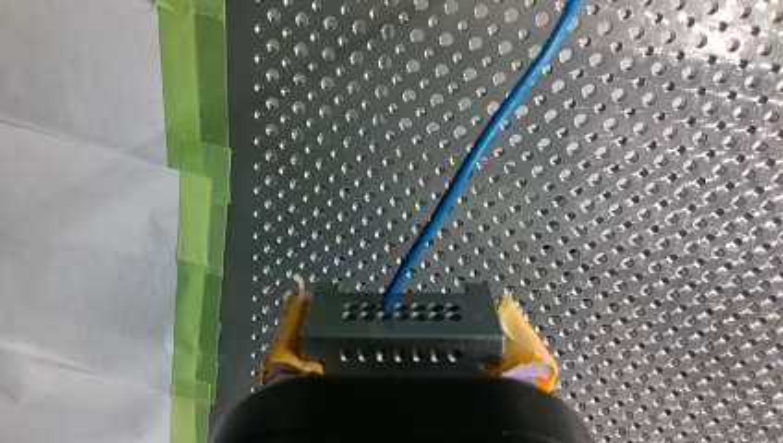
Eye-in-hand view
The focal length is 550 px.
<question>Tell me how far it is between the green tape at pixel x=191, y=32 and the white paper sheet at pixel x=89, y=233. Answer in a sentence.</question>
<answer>That's roughly 20.7 cm.</answer>
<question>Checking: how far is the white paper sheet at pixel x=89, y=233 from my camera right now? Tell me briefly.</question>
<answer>48.7 cm or so.</answer>
